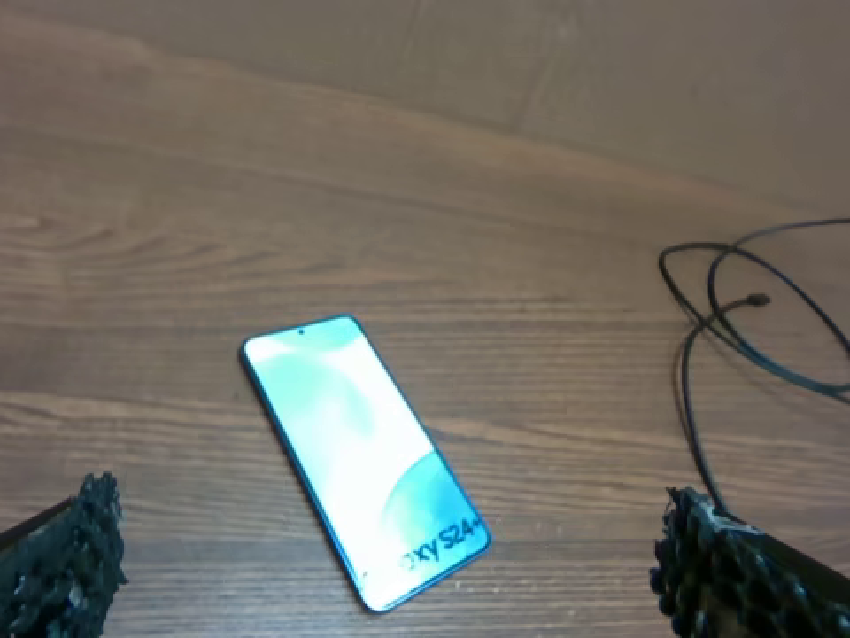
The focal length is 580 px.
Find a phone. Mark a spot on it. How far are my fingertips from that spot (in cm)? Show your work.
Where the fingertips would meet: pixel (392, 523), depth ≈ 9.5 cm
Phone: pixel (406, 529), depth ≈ 27.8 cm
Ahead = object depth − fingertip depth = 27.8 − 9.5 = 18.3 cm
Right of the fingertips ≈ 0.5 cm
Down from the fingertips ≈ 6.7 cm
Straight-line distance = √(ahead² + right² + down²) = √(18.3² + 0.5² + 6.7²) = 19.5 cm
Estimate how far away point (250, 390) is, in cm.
31.1
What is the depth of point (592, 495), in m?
0.337
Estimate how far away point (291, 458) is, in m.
0.292
